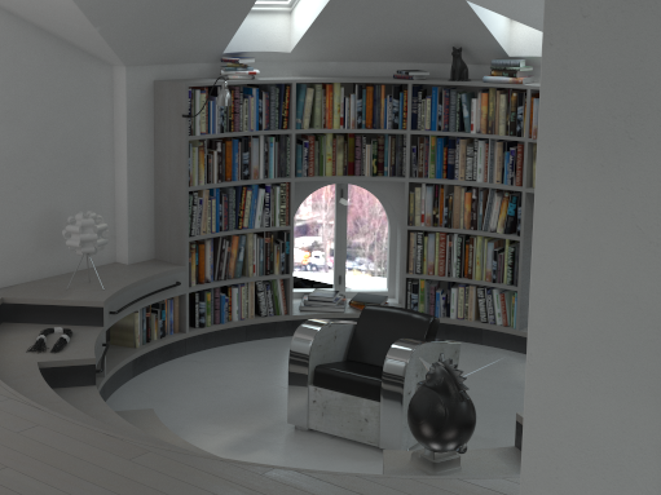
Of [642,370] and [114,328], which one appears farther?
[114,328]

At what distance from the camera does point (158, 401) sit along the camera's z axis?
25.3ft

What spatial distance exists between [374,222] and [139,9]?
62.2ft

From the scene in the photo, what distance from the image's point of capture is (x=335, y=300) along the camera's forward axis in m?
9.38

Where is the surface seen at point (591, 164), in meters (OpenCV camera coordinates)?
(0.83, -0.27, 3.69)

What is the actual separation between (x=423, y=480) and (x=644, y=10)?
2.27 metres

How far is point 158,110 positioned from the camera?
8.45 meters

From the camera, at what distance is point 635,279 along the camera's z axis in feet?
12.0

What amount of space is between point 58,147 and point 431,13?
2.89m

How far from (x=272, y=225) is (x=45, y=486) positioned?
4.46 m

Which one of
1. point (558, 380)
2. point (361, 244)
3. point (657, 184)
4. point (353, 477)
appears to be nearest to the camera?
point (657, 184)

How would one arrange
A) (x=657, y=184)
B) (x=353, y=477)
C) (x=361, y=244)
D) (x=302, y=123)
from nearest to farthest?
(x=657, y=184)
(x=353, y=477)
(x=302, y=123)
(x=361, y=244)

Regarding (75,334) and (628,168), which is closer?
(628,168)

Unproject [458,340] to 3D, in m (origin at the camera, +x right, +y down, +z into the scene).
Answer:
(1.01, 0.73, 9.19)

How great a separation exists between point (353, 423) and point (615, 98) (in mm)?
3808

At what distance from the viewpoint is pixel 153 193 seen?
861cm

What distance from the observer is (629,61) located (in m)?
3.56

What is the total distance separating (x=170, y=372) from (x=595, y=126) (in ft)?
17.0

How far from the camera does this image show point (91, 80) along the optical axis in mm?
8125

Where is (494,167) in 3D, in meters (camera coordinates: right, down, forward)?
(1.26, -0.62, 8.88)

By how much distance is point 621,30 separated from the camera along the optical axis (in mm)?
3556

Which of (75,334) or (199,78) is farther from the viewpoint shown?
(199,78)

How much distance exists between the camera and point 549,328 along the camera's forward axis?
388 centimetres
